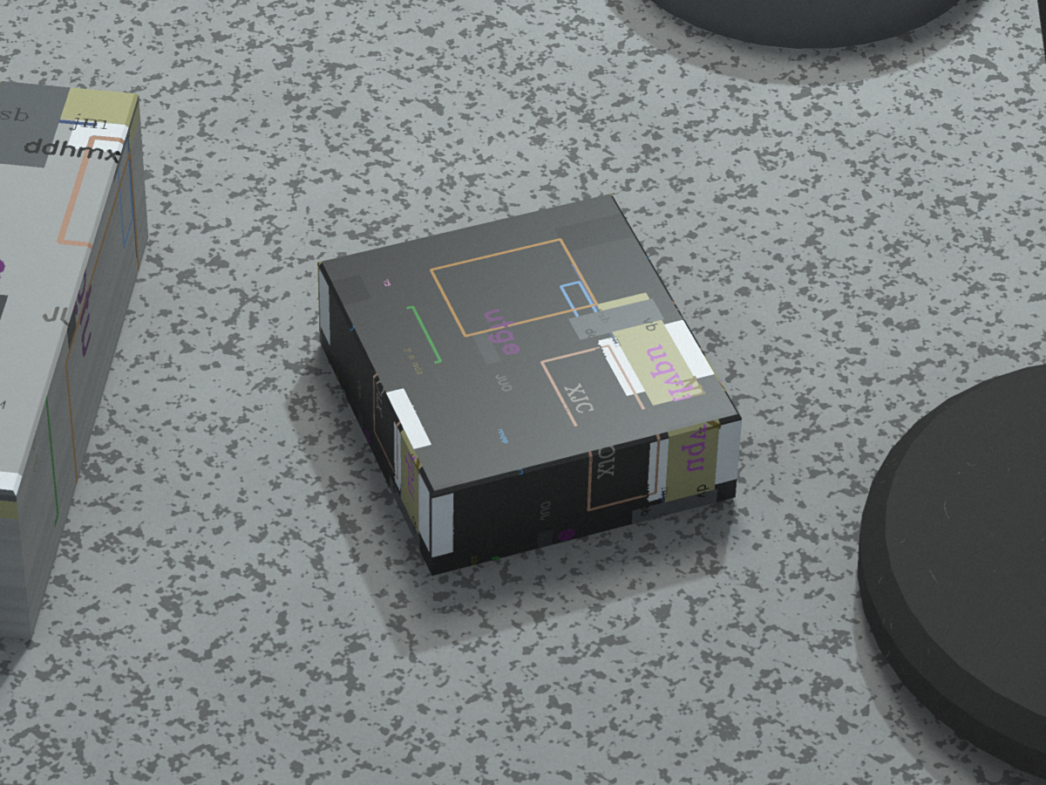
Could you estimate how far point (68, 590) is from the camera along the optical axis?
83.0cm

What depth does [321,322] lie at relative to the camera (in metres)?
0.880

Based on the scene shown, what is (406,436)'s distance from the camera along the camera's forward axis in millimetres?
828

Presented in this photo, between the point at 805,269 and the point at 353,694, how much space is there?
171mm

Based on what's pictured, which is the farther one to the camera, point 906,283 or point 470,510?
point 906,283

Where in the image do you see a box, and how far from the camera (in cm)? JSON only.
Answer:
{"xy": [526, 383], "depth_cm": 84.1}

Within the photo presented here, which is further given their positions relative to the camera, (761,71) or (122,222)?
(761,71)

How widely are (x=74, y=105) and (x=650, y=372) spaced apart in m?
0.149

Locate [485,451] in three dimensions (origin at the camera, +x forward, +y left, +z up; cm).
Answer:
(82.5, 0.8, -1.3)

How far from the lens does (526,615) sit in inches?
32.57

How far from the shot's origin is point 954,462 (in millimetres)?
838

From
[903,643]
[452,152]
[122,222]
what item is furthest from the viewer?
[452,152]

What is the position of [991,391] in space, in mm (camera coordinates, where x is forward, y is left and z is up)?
(854, -105, 0)

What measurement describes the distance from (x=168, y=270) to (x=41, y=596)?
0.110 m

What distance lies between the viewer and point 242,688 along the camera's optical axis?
0.811 metres

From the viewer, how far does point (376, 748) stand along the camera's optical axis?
79.9 cm

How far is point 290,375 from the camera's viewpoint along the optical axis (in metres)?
0.879

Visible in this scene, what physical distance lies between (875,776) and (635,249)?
0.145m
